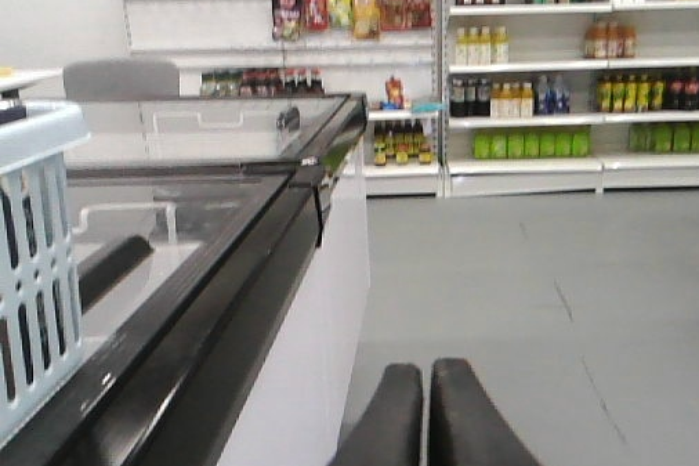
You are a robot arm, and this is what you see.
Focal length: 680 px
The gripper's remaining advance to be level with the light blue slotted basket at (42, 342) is 0.222 meters.
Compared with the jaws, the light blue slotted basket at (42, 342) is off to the left.
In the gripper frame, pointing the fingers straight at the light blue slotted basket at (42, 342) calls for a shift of 0.201 meters left and 0.116 meters down.
